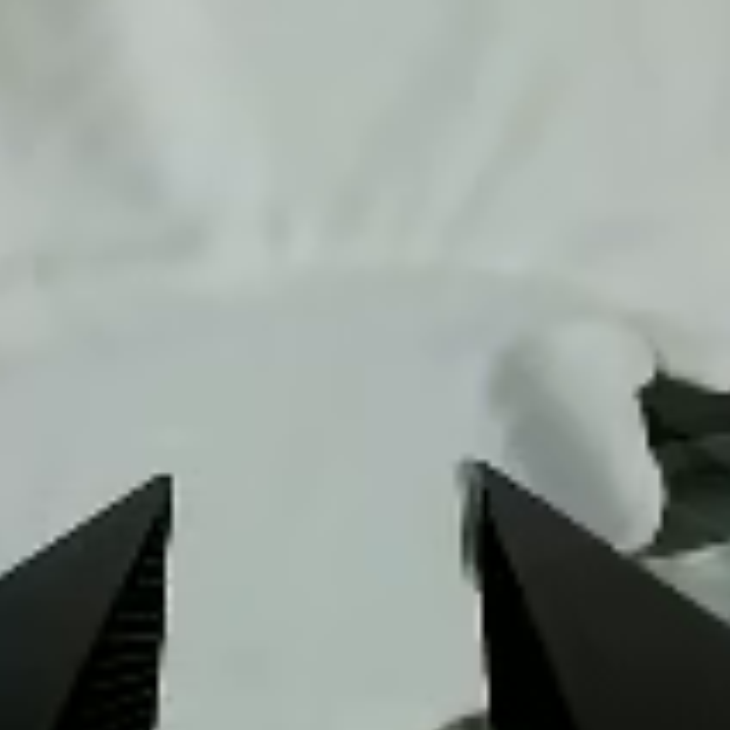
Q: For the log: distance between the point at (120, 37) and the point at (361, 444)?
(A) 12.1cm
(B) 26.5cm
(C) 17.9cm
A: A
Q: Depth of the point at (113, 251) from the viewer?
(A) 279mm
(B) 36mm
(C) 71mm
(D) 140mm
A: A
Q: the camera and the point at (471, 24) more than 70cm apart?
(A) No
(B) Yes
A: A
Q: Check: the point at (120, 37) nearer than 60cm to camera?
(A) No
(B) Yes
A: B
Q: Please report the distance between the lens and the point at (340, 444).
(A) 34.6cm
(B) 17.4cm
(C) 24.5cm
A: A
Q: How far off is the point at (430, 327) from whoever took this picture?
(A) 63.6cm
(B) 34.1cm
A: B
